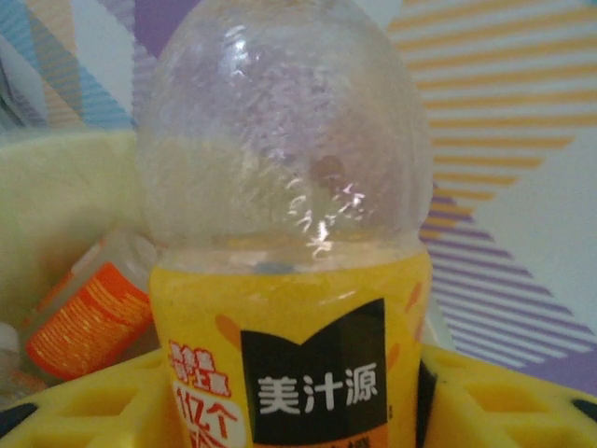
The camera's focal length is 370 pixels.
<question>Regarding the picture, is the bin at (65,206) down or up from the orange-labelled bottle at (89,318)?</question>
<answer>Up.</answer>
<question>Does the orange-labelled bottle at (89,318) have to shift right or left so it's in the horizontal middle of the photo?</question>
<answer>Right.</answer>
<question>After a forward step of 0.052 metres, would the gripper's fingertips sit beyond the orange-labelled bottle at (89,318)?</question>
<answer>No.</answer>
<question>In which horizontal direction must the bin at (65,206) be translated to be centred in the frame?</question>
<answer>Right.</answer>
